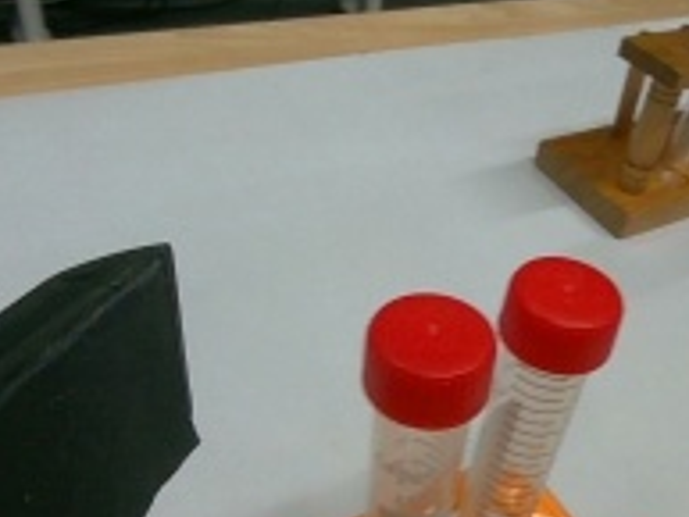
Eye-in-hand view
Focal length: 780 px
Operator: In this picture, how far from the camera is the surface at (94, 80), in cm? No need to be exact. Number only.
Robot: 45
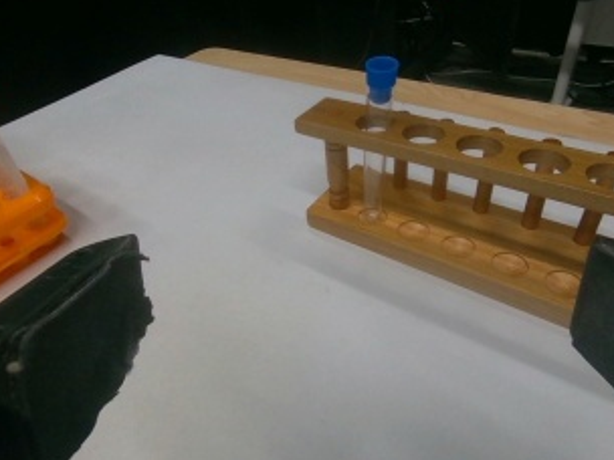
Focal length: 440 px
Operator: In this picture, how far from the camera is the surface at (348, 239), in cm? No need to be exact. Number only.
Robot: 30
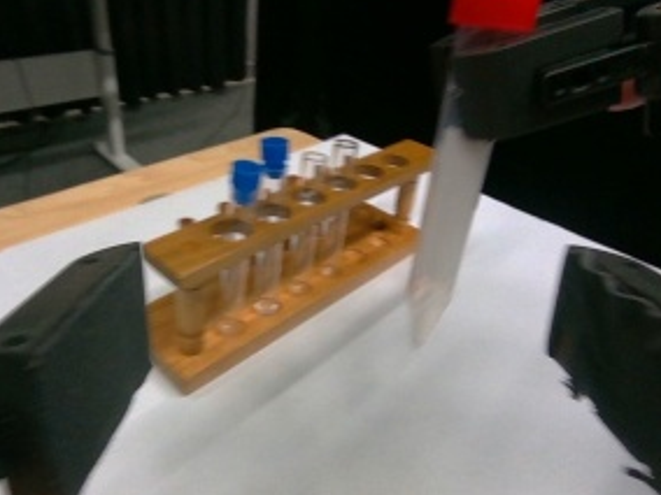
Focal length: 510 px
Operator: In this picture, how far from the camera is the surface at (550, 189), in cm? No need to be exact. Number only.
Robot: 88
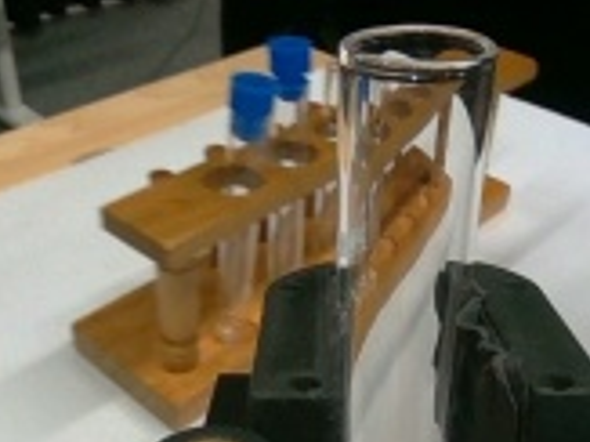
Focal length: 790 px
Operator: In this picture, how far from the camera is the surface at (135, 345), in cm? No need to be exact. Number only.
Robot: 31
